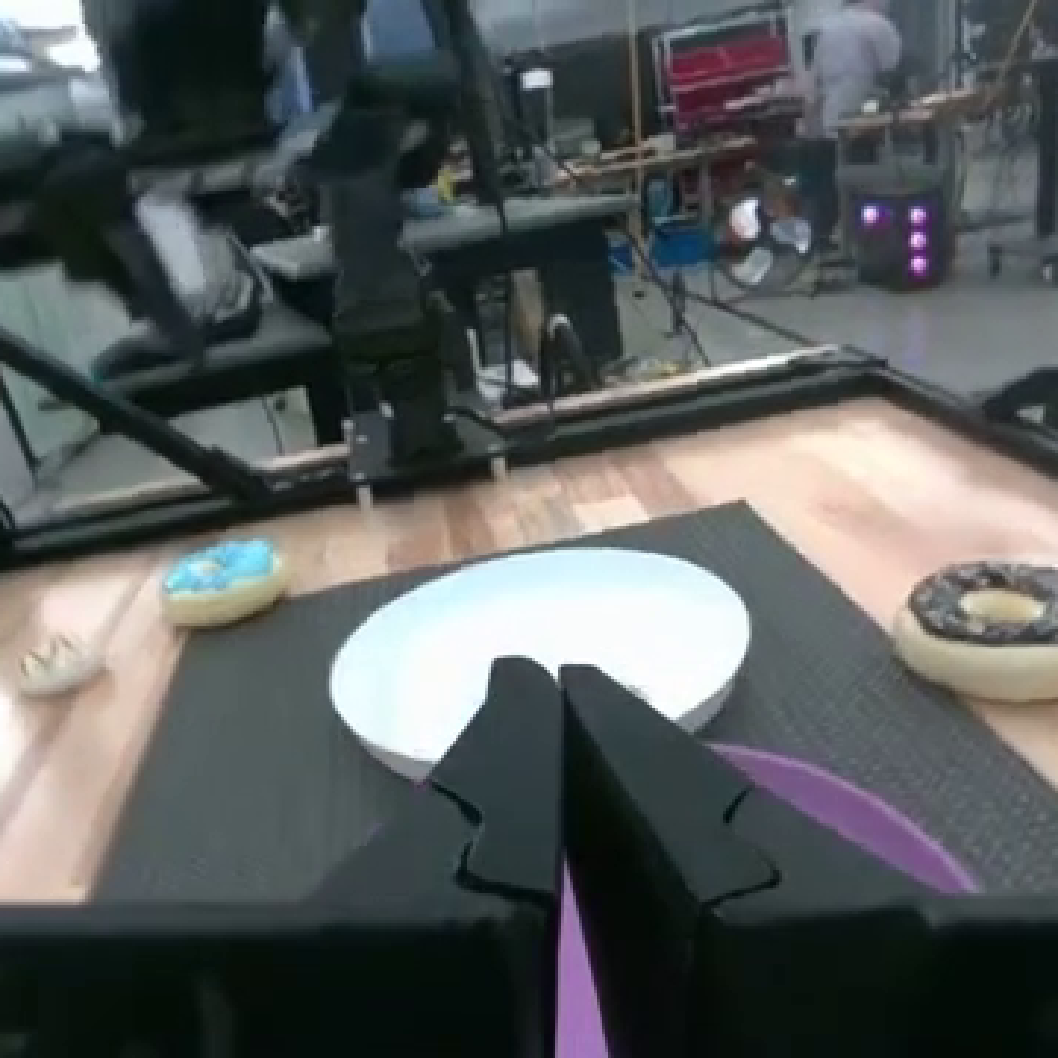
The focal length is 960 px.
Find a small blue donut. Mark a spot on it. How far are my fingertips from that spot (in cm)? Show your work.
Where the fingertips would meet: at (563, 698), depth ≈ 10.9 cm
Small blue donut: at (230, 562), depth ≈ 60.4 cm
Ahead = object depth - fingertip depth = 60.4 - 10.9 = 49.5 cm
Right of the fingertips ≈ -16.2 cm
Down from the fingertips ≈ -0.2 cm
Straight-line distance = sqrt(ahead^2 + right^2 + down^2) = sqrt(49.5^2 + (-16.2)^2 + (-0.2)^2) = 52.1 cm
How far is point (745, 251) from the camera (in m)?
3.923
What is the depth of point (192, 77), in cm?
33.9
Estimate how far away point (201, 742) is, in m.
0.467
